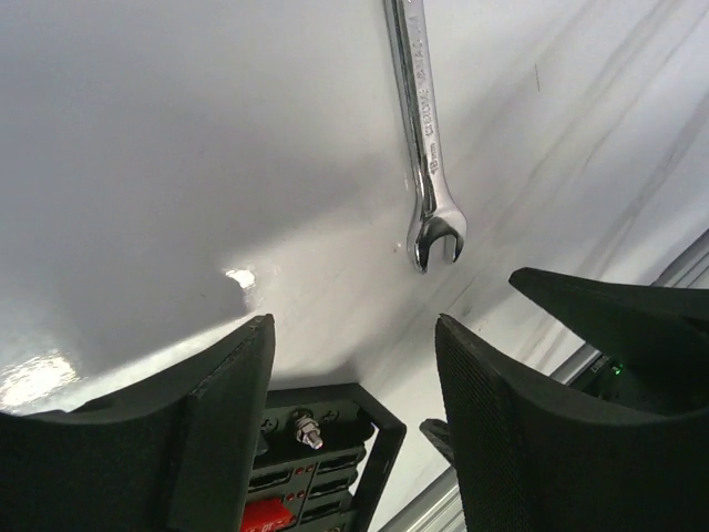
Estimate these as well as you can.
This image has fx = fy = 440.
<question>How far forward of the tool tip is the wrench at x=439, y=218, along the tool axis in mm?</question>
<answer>roughly 57 mm</answer>
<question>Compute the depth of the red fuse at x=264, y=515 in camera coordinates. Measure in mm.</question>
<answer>roughly 157 mm</answer>
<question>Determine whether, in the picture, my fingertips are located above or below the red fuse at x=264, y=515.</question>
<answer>above</answer>
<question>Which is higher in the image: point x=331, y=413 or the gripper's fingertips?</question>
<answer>the gripper's fingertips</answer>
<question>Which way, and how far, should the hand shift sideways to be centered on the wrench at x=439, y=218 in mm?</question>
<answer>right: 44 mm</answer>
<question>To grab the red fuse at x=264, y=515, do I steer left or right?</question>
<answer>left</answer>
